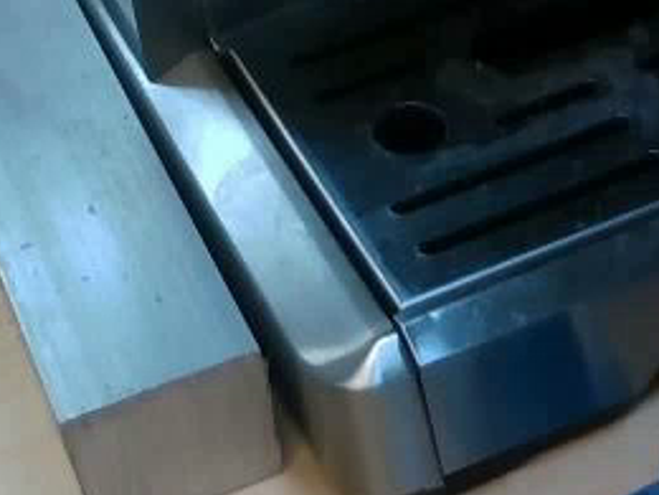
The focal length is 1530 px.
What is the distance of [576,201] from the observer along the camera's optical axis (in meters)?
0.379

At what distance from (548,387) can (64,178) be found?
137 mm

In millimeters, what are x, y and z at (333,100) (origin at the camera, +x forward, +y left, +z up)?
(410, -1, 39)

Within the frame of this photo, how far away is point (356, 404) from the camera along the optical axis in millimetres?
355

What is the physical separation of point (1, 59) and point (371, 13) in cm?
10.6

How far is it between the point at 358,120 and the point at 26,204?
89 mm

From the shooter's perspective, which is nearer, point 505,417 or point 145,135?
point 505,417

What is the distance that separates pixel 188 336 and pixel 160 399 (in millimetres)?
17

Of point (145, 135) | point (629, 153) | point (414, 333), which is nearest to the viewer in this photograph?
point (414, 333)

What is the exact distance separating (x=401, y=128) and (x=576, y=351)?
76 millimetres

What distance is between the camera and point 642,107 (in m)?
0.398

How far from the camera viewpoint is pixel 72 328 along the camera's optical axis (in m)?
0.369

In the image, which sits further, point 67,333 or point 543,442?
point 543,442

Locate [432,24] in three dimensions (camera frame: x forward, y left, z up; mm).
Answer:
(427, -28, 61)

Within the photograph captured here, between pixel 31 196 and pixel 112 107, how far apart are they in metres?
0.038

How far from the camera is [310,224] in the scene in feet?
1.250

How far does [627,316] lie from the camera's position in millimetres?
371

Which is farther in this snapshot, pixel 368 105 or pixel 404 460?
pixel 368 105

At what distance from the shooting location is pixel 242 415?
37.5 cm

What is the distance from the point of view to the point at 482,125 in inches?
15.66

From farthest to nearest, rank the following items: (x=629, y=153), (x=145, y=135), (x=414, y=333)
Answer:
(x=145, y=135)
(x=629, y=153)
(x=414, y=333)

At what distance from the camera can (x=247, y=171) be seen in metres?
0.397

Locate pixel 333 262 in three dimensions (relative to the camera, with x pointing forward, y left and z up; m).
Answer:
(0.372, -0.001, -0.004)
